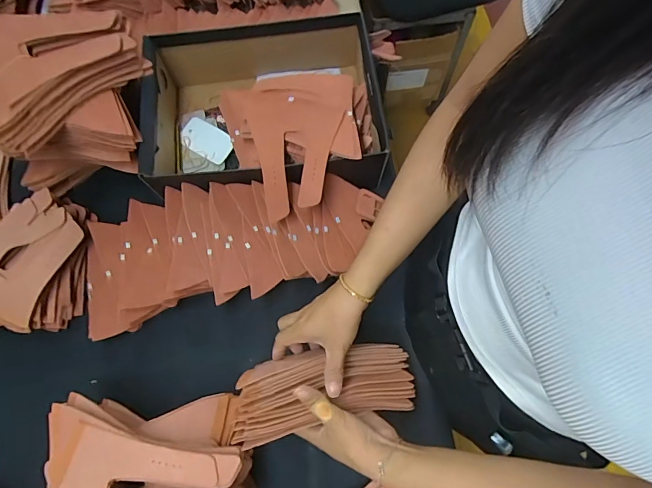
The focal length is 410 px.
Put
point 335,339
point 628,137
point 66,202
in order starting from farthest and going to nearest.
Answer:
point 66,202 > point 335,339 > point 628,137

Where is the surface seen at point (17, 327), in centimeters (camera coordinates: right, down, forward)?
(-40.8, 11.1, 54.3)

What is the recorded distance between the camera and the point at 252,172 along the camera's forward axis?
573mm

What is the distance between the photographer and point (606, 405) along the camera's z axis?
0.651 ft

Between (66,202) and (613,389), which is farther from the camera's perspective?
(66,202)

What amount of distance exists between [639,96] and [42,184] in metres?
0.721

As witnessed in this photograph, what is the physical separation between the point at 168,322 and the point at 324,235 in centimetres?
26.9

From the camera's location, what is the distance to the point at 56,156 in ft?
1.932

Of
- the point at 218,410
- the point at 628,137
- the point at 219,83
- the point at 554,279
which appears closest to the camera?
the point at 628,137

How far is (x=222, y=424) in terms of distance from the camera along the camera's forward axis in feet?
1.594

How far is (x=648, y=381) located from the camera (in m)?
0.182

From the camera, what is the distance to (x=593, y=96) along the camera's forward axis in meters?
0.190

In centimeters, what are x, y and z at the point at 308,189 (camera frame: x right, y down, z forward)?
(-2.3, -7.1, 53.4)

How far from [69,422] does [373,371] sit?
340mm

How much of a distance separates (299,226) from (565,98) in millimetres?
404

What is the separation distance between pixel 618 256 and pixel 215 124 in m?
0.612

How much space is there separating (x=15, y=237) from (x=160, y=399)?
29.6cm

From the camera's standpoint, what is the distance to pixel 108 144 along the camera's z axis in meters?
0.538

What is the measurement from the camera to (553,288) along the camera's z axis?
0.221m

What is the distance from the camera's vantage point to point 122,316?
55.0 cm

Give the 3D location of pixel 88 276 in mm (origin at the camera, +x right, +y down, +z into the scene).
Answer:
(-350, 48, 605)

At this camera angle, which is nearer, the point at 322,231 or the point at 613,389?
the point at 613,389

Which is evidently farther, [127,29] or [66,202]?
[66,202]
